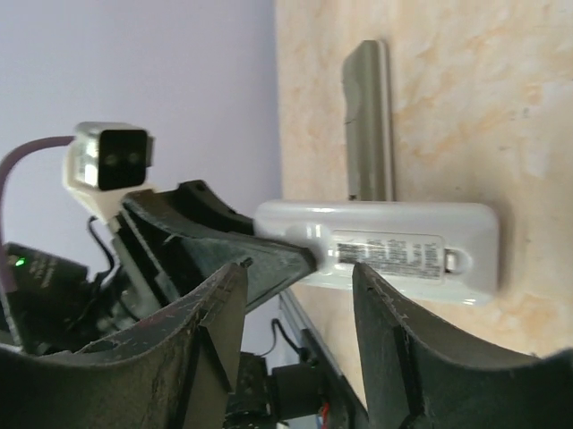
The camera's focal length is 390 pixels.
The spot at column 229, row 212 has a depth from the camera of 27.3 cm.
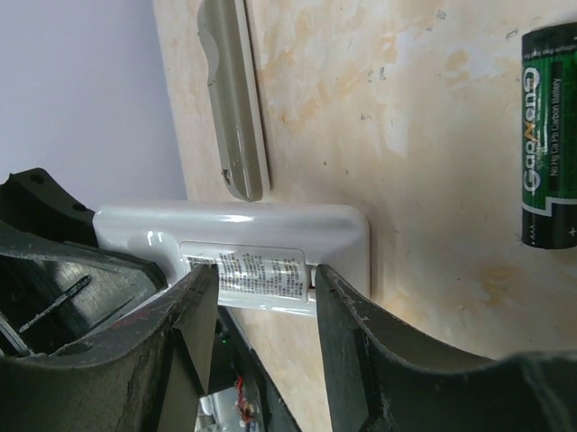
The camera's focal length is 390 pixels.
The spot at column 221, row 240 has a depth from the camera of 16.3 cm.
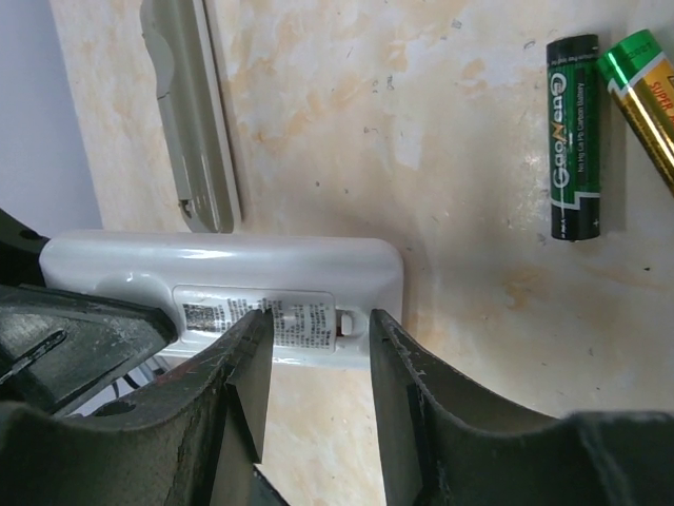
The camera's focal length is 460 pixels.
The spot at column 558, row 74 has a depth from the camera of 9.5 cm.
